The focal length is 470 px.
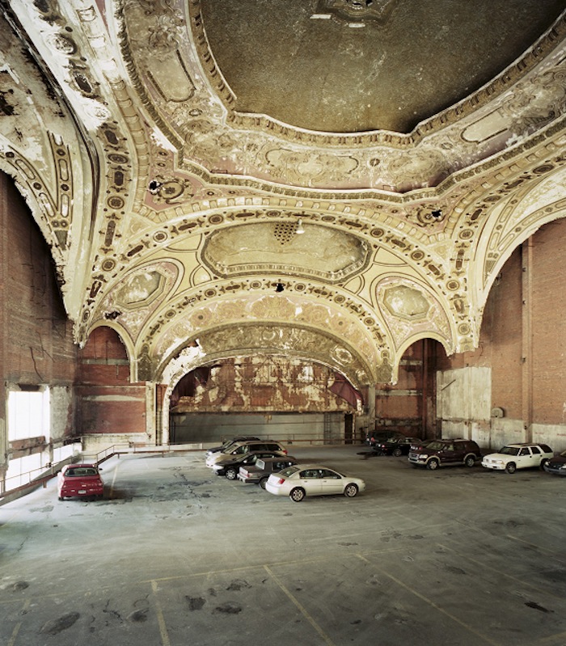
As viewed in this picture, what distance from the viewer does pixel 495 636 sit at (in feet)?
20.9

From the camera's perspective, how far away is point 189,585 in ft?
25.7

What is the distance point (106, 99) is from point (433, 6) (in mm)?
7185

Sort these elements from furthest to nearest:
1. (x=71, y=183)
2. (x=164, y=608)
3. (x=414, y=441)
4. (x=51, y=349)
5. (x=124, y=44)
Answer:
(x=414, y=441) → (x=51, y=349) → (x=71, y=183) → (x=124, y=44) → (x=164, y=608)

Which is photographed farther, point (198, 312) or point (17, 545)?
point (198, 312)

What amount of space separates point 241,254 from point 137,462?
10.5 meters

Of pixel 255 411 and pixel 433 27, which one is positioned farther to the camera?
pixel 255 411

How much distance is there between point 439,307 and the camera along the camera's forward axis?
2228 cm

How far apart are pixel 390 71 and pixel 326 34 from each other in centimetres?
206

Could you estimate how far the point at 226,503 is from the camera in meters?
13.4

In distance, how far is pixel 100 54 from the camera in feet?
30.2

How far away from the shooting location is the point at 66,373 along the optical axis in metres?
21.9

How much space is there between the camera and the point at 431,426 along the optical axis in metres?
28.5

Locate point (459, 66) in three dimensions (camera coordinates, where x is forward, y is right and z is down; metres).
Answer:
(11.18, 4.16, -6.04)

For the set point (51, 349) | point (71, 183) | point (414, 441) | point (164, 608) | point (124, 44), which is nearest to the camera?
point (164, 608)

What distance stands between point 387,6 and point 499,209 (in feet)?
33.5

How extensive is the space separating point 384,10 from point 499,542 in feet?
37.4

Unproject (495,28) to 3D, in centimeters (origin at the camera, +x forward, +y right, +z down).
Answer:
(1009, 452, -626)

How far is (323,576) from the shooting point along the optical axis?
8.27 m

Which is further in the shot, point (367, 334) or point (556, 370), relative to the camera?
point (367, 334)

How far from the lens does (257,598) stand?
7430mm

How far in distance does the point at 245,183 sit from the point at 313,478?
9307mm

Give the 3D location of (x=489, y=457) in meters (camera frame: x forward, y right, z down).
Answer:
(19.20, 8.36, 5.43)
